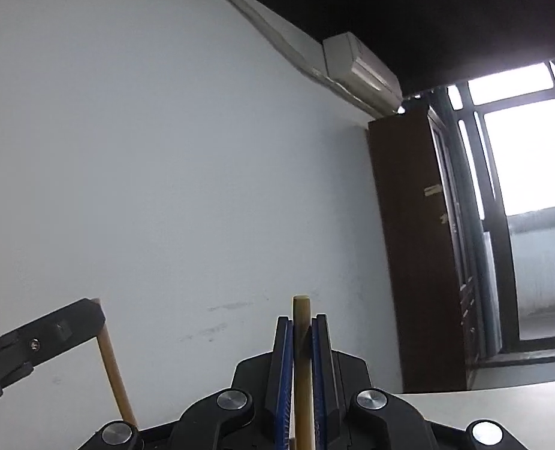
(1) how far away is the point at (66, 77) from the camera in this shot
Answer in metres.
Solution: Looking through the camera, the point at (66, 77) is about 0.791 metres away.
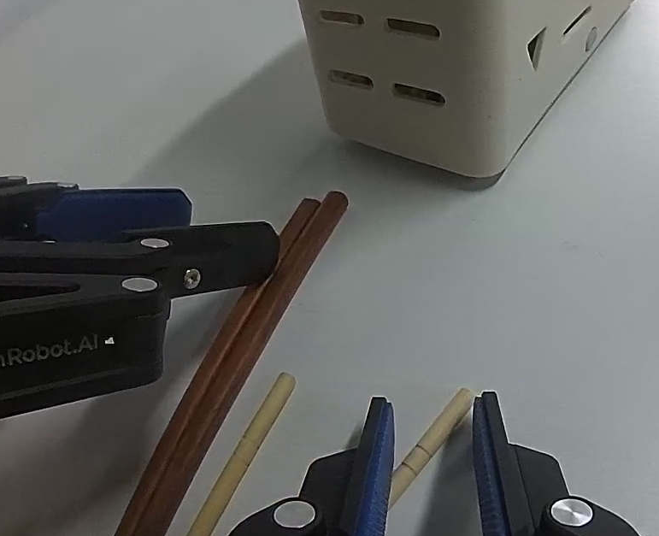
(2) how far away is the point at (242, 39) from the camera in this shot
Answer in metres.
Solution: Looking through the camera, the point at (242, 39) is about 0.293 metres away.
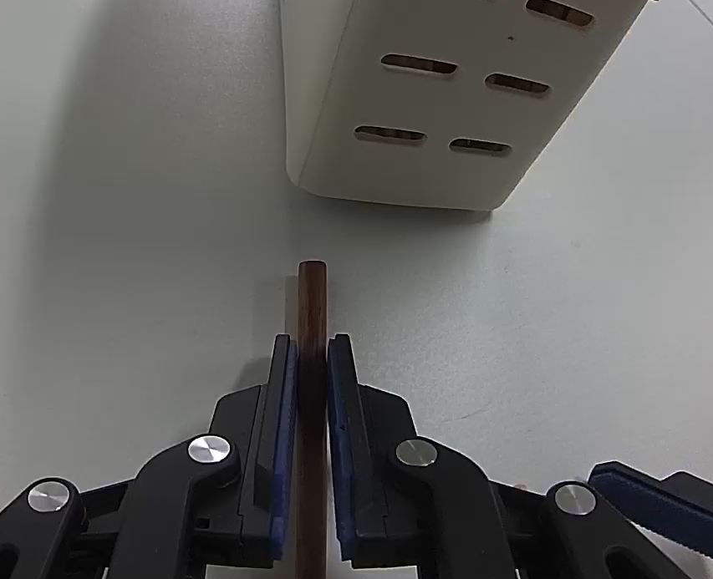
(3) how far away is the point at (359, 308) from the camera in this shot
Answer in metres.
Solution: Looking through the camera, the point at (359, 308) is about 0.148 metres away.
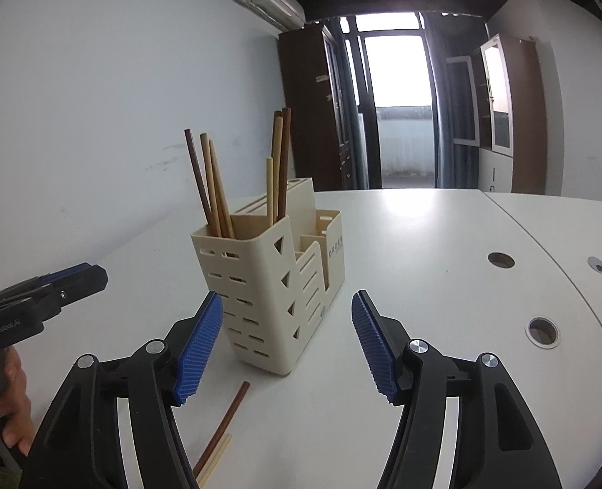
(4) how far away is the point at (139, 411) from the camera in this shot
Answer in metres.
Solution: Looking through the camera, the point at (139, 411) is about 0.049 metres away.
